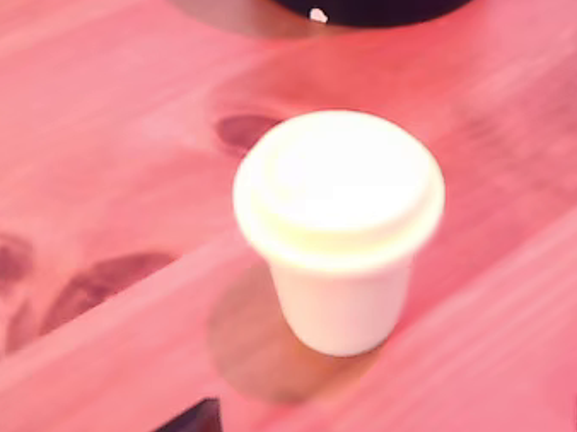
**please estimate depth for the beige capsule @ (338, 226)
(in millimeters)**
Approximately 126 mm

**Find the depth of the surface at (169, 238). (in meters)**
Approximately 0.182 m

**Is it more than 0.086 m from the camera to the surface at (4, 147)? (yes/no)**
Yes

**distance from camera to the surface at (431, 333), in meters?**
Approximately 0.160 m

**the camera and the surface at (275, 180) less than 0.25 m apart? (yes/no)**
Yes

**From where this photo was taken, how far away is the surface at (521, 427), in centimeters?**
Approximately 14.5 cm

